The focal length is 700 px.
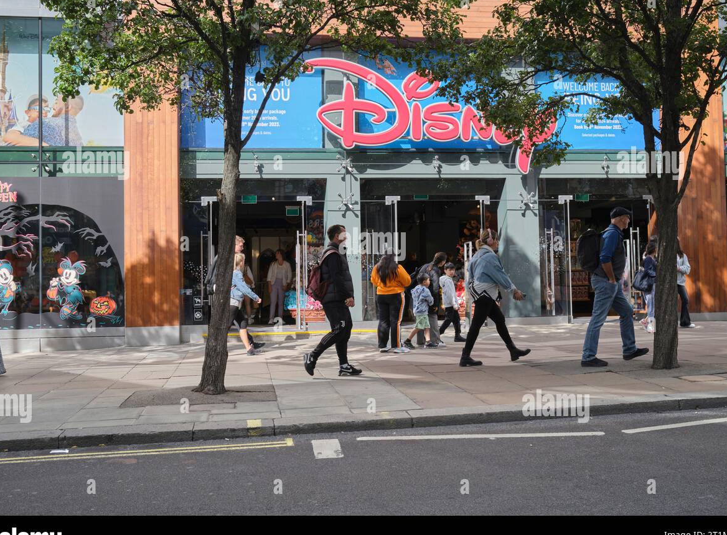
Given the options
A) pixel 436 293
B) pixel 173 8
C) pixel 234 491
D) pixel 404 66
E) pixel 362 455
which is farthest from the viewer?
pixel 404 66

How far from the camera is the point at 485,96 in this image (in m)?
9.78

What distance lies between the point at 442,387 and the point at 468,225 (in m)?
8.97

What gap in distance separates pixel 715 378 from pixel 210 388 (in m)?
5.82

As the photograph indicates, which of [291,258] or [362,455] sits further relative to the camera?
[291,258]

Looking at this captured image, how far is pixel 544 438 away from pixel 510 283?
383cm

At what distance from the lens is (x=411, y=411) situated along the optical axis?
6.79 m

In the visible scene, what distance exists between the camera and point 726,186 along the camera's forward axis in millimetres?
16411

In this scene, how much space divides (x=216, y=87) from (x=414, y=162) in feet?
22.4

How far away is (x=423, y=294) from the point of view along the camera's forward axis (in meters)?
11.9

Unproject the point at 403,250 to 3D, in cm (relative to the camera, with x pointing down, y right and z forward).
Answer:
(-41, 94, 1638)

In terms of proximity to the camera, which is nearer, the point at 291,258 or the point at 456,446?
the point at 456,446

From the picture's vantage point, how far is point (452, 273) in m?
13.0

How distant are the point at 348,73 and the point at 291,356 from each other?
686 centimetres

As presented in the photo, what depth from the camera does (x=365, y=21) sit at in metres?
8.84

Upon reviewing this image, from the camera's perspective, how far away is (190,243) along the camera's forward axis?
14.8 metres

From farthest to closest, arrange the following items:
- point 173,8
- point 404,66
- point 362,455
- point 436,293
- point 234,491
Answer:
point 404,66, point 436,293, point 173,8, point 362,455, point 234,491

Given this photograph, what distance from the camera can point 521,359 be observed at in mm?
10343

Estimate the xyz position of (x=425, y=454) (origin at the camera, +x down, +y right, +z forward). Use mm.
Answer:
(1450, 481, 5416)

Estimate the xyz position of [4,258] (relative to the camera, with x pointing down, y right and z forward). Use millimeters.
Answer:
(-184, -7123, 13960)

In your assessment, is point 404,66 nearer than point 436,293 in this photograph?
No

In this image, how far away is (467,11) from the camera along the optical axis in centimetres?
1574

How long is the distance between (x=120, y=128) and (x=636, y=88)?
10197 millimetres
